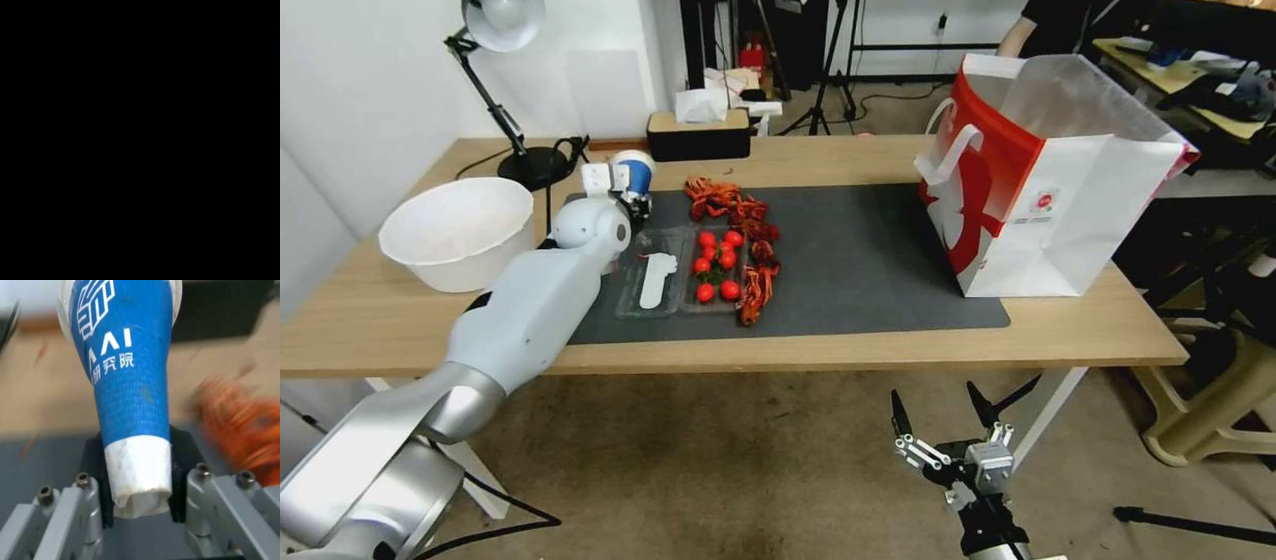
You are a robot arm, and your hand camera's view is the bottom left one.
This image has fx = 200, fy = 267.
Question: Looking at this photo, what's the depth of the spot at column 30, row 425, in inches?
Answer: Depth: 9.9 in.

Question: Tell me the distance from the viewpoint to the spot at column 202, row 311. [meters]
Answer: 0.323 m or so.

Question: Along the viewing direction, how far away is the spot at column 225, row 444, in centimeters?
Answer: Its depth is about 22.4 cm.

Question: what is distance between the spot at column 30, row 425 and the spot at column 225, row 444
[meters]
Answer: Around 0.238 m.

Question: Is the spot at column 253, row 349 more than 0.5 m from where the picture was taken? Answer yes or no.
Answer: No

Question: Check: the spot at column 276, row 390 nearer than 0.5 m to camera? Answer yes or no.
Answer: Yes

